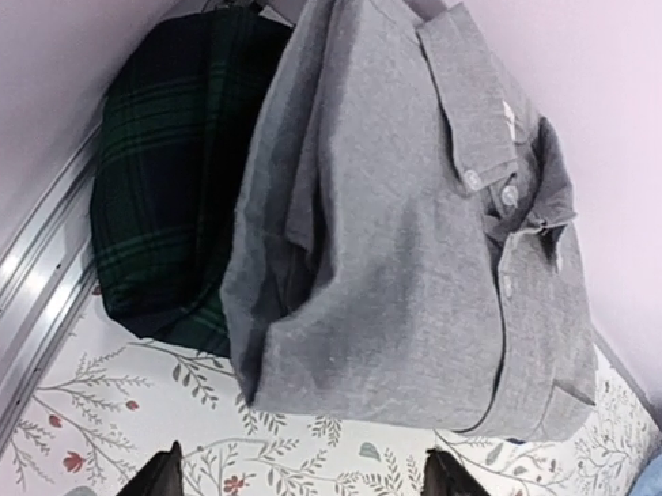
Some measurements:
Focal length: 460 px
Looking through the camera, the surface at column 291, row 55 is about 0.196 m away.
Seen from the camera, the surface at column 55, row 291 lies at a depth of 0.219 m.
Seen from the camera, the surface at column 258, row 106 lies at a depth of 0.240 m.
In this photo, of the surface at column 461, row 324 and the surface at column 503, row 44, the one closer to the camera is the surface at column 461, row 324.
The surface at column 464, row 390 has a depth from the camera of 0.195 m.
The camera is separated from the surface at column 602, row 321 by 0.546 m.
